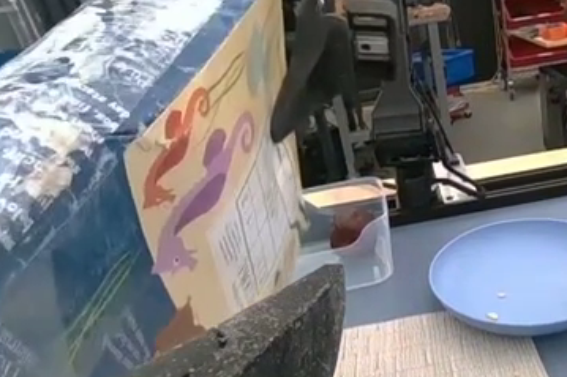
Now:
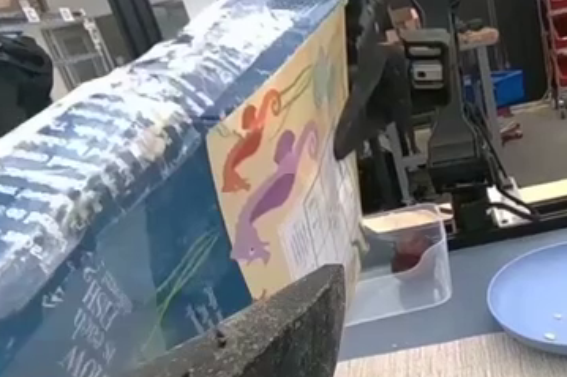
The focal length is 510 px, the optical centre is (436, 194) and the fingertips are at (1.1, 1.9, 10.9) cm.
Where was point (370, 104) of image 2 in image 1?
[311, 79]
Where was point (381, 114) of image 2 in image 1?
[321, 87]
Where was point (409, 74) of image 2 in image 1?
[353, 46]
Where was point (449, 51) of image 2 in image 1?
[396, 22]
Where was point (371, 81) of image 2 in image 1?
[313, 55]
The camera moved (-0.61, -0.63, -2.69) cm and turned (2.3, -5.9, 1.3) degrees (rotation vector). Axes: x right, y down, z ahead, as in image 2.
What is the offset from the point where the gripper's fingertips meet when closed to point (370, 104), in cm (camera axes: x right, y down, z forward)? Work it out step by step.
In image 1: (311, 79)
Lens distortion: small
Without the rotation = (311, 79) rotated by (-2.3, 5.9, -1.3) degrees = (364, 105)
Shift in x = 364 - 370 = -6 px, too small to triangulate
Depth by eye ≈ 32.2 cm
Right of the camera = (x - centre x) · depth / focal length = (370 - 436) · 32.2 / 510 = -4.2 cm
Down from the camera = (y - centre y) · depth / focal length = (104 - 194) · 32.2 / 510 = -5.7 cm
From the fingertips = (right, down, depth) - fingertips = (-4.2, -5.7, 32.2) - (1.1, 1.9, 10.9) = (-5.3, -7.6, 21.3) cm
If I closed now, would that point be between the fingertips? no
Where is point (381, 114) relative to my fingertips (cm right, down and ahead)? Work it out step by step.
In image 1: (321, 87)
Lens distortion: small
Without the rotation = (321, 87) rotated by (-2.3, 5.9, -1.3) degrees = (374, 112)
Shift in x = 374 - 381 = -7 px, too small to triangulate
Depth by eye ≈ 34.0 cm
Right of the camera = (x - centre x) · depth / focal length = (381 - 436) · 34.0 / 510 = -3.7 cm
Down from the camera = (y - centre y) · depth / focal length = (114 - 194) · 34.0 / 510 = -5.3 cm
From the fingertips = (right, down, depth) - fingertips = (-3.7, -5.3, 34.0) - (1.1, 1.9, 10.9) = (-4.8, -7.2, 23.1) cm
If I closed now, would that point be between the fingertips? no
